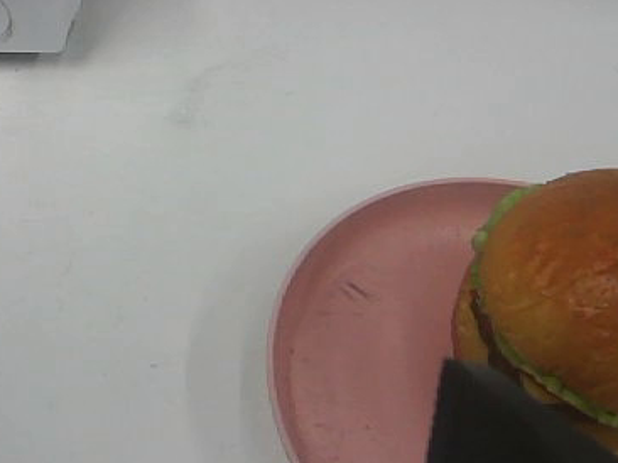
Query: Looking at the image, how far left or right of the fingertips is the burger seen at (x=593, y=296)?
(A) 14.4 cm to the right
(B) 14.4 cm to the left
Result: A
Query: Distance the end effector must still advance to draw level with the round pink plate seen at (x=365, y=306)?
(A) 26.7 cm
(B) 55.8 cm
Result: A
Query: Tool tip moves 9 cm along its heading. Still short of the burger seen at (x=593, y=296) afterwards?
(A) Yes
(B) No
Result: A
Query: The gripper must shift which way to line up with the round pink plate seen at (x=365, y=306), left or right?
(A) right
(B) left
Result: A
